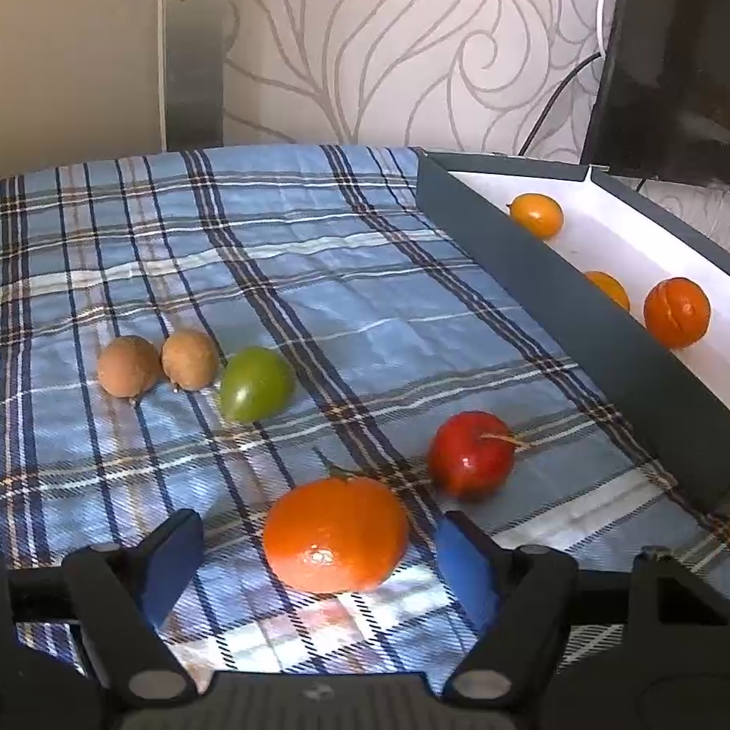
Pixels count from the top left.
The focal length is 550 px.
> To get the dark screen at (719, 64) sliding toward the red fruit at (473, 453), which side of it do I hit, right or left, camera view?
right
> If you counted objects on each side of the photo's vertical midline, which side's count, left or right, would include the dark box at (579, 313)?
right
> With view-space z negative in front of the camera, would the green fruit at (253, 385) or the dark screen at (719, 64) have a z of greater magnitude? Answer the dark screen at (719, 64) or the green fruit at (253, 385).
the dark screen
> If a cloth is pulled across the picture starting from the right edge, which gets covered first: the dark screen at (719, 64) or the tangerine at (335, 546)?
the dark screen
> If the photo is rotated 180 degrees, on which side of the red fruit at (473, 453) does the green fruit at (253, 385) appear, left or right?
right
